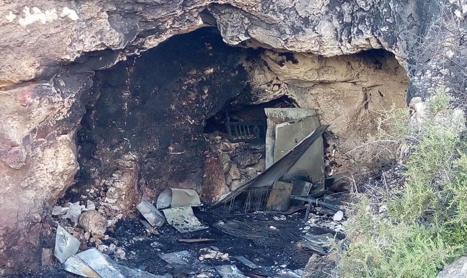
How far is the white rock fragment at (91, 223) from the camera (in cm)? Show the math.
Endpoints: (78, 222), (106, 222)
True span ≈ 25.5 cm
Span in the image = 106 - 78 = 28 px
Focal length ≈ 570 px
Depth = focal length · true span / span in the image = 570 · 25.5 / 28 = 519.1 cm
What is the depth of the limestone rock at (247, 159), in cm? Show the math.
Endpoints: (237, 165), (260, 153)
True span ≈ 31.2 cm
Span in the image = √((260 - 237)² + (165 - 153)²) = 26 px
Depth = focal length · true span / span in the image = 570 · 31.2 / 26 = 684.0 cm
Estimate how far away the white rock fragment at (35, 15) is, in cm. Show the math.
Endpoints: (18, 19), (57, 14)
True span ≈ 27.7 cm
Span in the image = √((57 - 18)² + (19 - 14)²) = 39 px
Depth = focal length · true span / span in the image = 570 · 27.7 / 39 = 404.8 cm
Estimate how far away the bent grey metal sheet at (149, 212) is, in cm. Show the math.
Endpoints: (139, 202), (162, 225)
True span ≈ 32.7 cm
Span in the image = √((162 - 139)² + (225 - 202)²) = 33 px
Depth = focal length · true span / span in the image = 570 · 32.7 / 33 = 564.8 cm
